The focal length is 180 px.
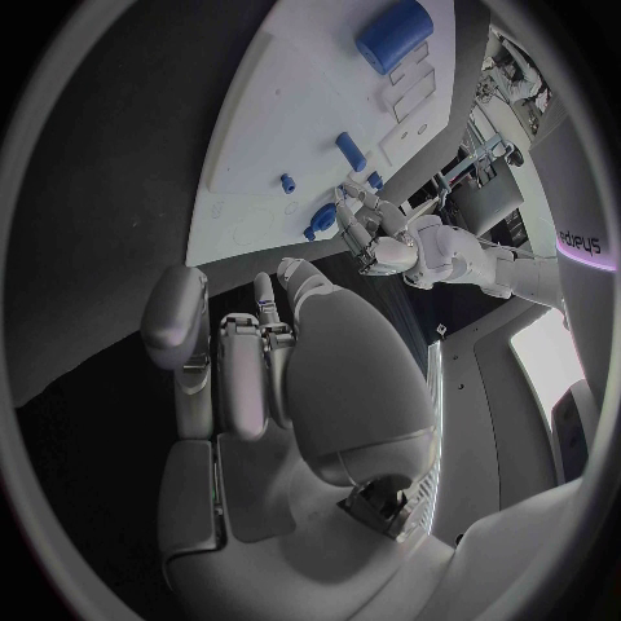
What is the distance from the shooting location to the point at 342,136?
0.145 meters

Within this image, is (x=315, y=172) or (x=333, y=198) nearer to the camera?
(x=315, y=172)

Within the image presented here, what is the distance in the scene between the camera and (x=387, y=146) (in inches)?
8.36

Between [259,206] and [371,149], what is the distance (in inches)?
7.17

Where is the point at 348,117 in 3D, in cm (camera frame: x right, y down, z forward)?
(4.3, -15.5, 13.1)

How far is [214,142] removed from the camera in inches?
3.72

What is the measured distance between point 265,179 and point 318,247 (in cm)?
36.5

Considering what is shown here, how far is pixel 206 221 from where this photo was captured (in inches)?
6.15

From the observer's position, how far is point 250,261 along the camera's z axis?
0.311 metres

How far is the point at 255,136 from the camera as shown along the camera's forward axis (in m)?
0.101

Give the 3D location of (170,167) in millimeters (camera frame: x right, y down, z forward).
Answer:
(-104, -87, 92)

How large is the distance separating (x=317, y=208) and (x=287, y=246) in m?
0.100

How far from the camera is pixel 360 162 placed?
14.5 centimetres

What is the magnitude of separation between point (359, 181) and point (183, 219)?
0.277 meters

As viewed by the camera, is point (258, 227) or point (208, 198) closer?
point (208, 198)

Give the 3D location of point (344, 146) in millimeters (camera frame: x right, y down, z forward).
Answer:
(40, -134, 147)

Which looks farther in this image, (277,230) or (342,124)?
(277,230)

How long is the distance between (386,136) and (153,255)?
1.079 feet

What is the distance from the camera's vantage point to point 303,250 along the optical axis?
43.8 cm

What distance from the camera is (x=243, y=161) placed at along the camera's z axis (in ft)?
0.372

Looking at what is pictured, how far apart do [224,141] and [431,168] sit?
690mm

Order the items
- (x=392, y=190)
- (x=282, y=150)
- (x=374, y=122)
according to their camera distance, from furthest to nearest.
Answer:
(x=392, y=190) > (x=374, y=122) > (x=282, y=150)

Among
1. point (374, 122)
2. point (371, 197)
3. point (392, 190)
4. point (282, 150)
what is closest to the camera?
point (282, 150)
